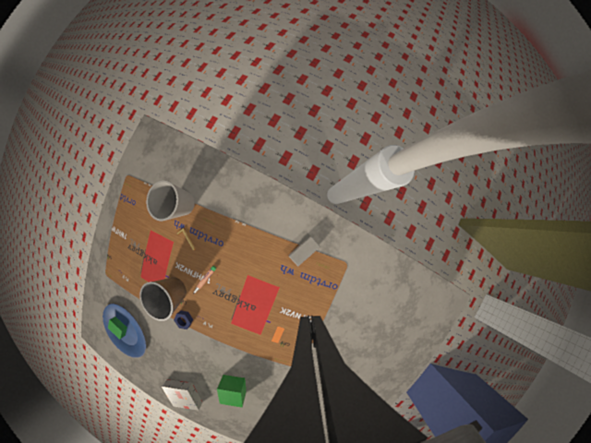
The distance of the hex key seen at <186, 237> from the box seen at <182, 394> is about 44 centimetres.
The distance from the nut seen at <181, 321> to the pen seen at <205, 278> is 14 centimetres.
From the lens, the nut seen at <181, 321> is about 43 centimetres away.
